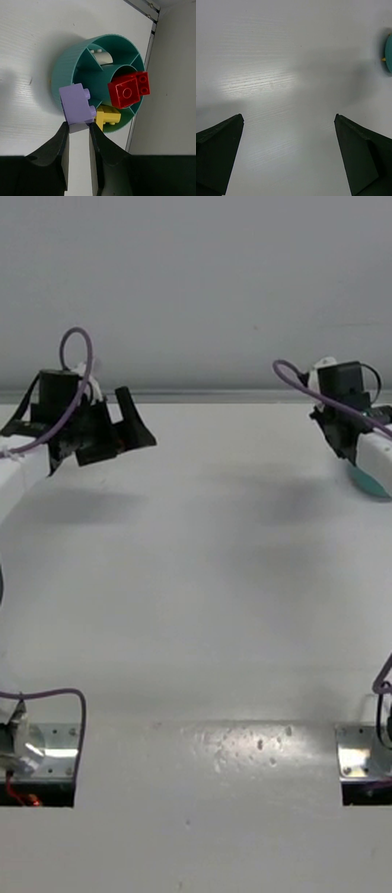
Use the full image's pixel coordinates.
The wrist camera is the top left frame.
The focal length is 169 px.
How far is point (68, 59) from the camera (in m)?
0.24
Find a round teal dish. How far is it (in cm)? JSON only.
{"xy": [60, 74], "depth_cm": 24.6}
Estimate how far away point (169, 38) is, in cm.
45.1
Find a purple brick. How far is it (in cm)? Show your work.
Location: (77, 103)
Opposite edges: (72, 84), (82, 123)
Span in pixels = √((82 - 72)² + (123 - 84)²) = 40 px
Real span ≈ 3.4 cm
Depth = focal length × real span / span in pixels = 169 × 3.4 / 40 = 14.4 cm
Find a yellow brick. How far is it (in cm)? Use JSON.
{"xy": [108, 116], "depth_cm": 25.6}
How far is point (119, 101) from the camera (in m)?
0.21
